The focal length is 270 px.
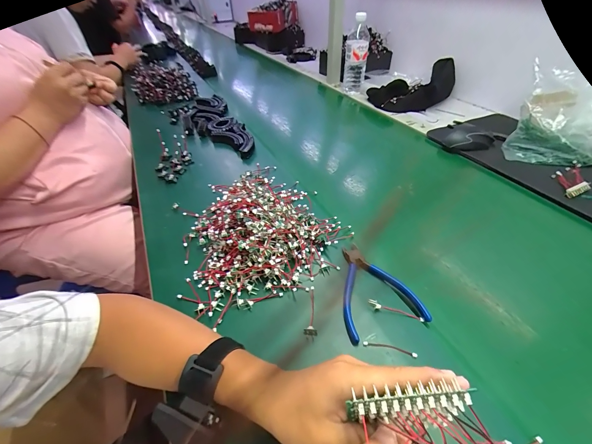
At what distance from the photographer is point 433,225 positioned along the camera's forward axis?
0.799m

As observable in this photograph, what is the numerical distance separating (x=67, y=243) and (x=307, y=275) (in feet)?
1.880

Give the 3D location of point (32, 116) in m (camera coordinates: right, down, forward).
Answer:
(-0.586, -0.234, 0.607)

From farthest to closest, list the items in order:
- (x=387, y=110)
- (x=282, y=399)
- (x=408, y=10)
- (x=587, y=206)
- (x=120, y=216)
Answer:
1. (x=408, y=10)
2. (x=387, y=110)
3. (x=120, y=216)
4. (x=587, y=206)
5. (x=282, y=399)

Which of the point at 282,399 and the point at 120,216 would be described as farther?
the point at 120,216

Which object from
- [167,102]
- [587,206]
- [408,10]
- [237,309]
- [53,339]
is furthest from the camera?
[408,10]

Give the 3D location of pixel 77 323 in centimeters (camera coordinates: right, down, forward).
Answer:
(-21.3, 10.0, 26.7)

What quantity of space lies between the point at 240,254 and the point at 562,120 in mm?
727

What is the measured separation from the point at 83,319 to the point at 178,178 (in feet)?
1.229

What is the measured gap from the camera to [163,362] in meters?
0.294

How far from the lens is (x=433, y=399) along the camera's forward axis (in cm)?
17.5

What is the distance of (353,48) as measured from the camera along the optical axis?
35.03 inches

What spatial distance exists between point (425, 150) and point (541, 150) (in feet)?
1.046

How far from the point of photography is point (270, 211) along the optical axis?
0.395 meters

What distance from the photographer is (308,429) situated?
0.649 ft

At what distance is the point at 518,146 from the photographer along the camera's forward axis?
2.056 ft

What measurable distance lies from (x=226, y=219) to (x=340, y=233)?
183 millimetres

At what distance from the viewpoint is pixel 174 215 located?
508 millimetres

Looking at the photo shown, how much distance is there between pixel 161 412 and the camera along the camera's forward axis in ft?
0.832

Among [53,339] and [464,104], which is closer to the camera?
[53,339]

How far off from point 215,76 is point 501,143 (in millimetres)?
1013

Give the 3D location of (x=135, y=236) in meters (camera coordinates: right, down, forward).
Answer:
(-0.390, 0.034, 0.664)
